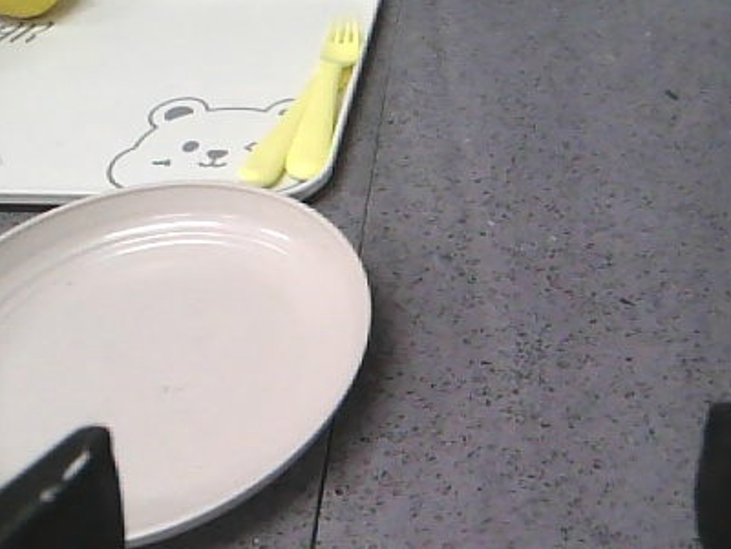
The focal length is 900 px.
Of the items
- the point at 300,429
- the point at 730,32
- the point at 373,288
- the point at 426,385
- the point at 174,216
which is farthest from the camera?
the point at 730,32

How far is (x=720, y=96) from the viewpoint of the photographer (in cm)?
51.2

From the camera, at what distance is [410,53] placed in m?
0.58

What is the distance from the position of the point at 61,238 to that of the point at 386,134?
18.5 cm

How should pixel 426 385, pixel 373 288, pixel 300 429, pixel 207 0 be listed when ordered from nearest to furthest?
pixel 300 429
pixel 426 385
pixel 373 288
pixel 207 0

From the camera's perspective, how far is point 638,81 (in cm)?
53.2

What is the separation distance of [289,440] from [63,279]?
0.528 ft

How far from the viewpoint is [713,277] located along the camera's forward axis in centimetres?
40.2

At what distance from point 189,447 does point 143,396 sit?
1.48 inches

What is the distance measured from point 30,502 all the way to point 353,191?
390 mm

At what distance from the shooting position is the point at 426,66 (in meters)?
0.57

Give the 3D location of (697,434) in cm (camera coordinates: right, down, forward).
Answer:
(12.6, 6.1, 34.2)

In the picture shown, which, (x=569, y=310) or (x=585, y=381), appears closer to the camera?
(x=585, y=381)

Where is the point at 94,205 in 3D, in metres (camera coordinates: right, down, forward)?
(-0.133, -0.034, 0.449)

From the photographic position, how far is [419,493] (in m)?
0.34

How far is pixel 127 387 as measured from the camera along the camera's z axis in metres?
0.39

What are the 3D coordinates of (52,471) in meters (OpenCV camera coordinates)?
(-0.034, 0.021, 0.101)

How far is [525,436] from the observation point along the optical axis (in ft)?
1.14

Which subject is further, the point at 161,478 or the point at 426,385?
the point at 426,385

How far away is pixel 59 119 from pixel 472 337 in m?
0.31

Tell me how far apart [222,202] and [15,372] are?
122mm

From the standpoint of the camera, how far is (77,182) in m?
0.50

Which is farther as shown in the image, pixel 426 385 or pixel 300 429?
pixel 426 385
